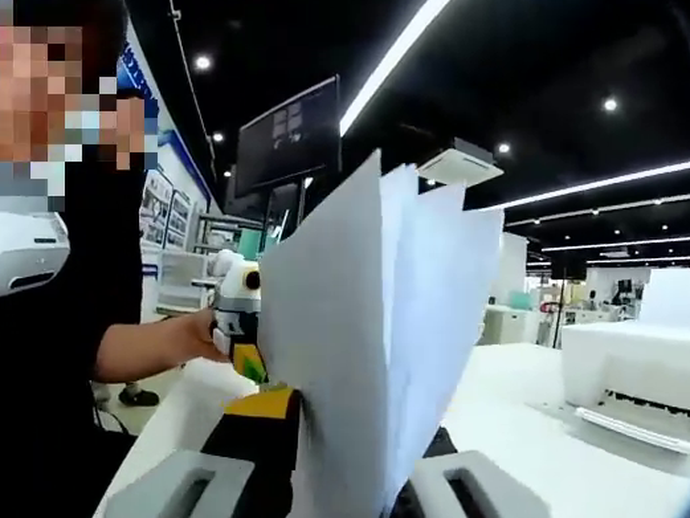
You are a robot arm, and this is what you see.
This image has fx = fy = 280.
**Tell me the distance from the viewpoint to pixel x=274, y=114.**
994 mm.

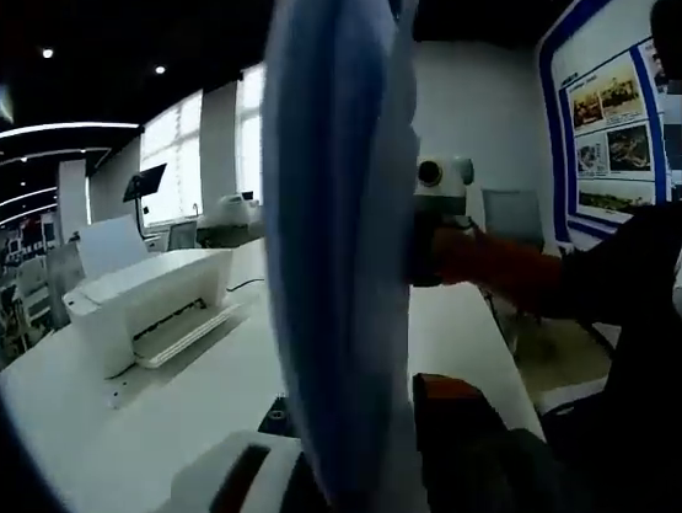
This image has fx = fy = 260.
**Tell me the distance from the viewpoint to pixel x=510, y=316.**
1597 mm.

